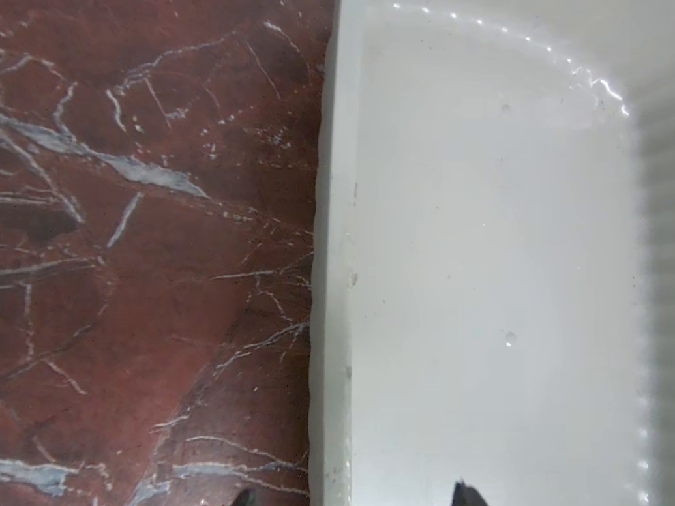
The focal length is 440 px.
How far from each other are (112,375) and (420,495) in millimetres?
142

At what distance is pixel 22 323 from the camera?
0.150 m

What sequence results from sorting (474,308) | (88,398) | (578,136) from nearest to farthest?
(88,398), (474,308), (578,136)

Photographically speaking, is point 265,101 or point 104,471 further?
point 265,101

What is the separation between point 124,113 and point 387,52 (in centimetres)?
12.0

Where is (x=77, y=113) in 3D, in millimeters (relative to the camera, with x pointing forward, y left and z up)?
(162, 93, 47)

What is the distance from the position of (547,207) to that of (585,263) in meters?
0.043

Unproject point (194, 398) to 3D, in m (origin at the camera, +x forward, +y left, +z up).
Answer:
(0.169, 0.054, -0.052)

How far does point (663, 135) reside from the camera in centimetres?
26.8

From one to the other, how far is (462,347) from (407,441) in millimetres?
51

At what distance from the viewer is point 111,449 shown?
15.7 centimetres

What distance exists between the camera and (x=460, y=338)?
8.60 inches

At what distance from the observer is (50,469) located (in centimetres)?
15.0

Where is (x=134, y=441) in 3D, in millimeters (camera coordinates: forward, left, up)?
(160, 72, -64)

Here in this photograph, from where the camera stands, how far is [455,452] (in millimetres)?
212

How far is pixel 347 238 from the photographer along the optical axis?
0.131m

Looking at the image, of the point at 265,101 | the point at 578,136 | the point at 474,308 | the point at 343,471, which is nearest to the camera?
the point at 343,471

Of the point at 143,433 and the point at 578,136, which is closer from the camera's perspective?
the point at 143,433

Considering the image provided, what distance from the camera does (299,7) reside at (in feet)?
0.653

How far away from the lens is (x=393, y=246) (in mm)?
206

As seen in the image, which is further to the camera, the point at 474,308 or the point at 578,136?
the point at 578,136

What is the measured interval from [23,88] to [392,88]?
0.147 m

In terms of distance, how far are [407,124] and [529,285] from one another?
0.353 feet
